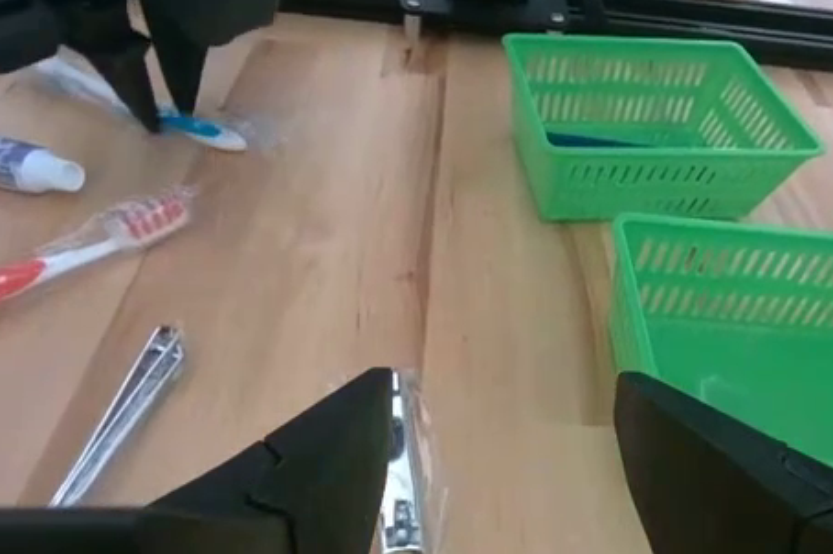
- How far forward of the tool tip is the red toothbrush near (26, 277), along the tool axis (cm)? Round it. Number only.
= 15
- What is the lateral distance, with direction, from the gripper tips to the red toothbrush near (26, 277) (cm)? Round it.
= left by 20
